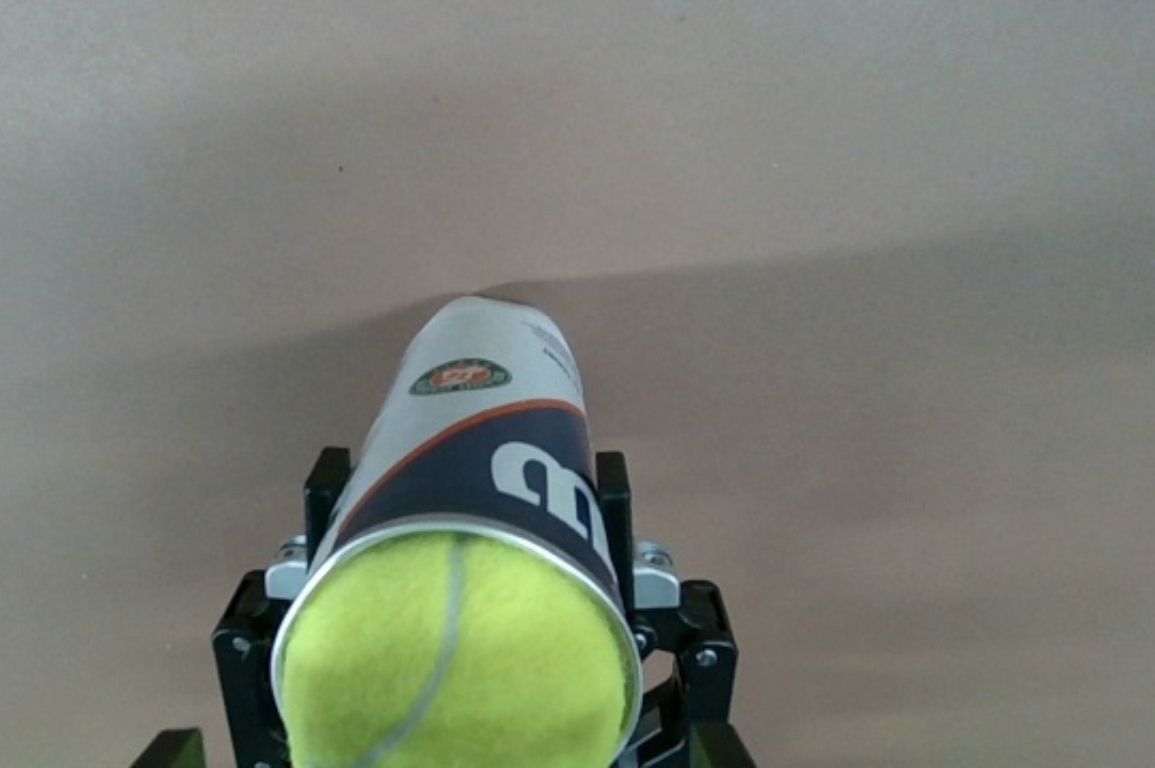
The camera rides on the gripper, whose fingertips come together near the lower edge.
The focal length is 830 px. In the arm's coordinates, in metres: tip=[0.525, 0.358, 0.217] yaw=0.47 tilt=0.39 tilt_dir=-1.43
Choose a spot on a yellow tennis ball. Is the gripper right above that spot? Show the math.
Yellow tennis ball: pixel (457, 692)
Where the gripper would land: (450, 739)
Offset right in the image ≈ 0.001 m
Offset up in the image ≈ 0.010 m
Image right, in the arm's axes = (cos(yaw), sin(yaw)) = (cos(0.47), sin(0.47)) = (0.892, 0.453)
Image up, in the arm's axes = (-sin(yaw), cos(yaw)) = (-0.453, 0.892)
Move = offset right * image right + offset up * image up = 0.001 * (0.892, 0.453) + 0.010 * (-0.453, 0.892) = (-0.004, 0.009) m
New position = tip + move = (0.525, 0.358) + (-0.004, 0.009) = (0.521, 0.367) m
Length of the move = sqrt((-0.004)^2 + 0.009^2) = 0.010 m
Lined up (within 0.02 m)? 0.010 < 0.02, so yes
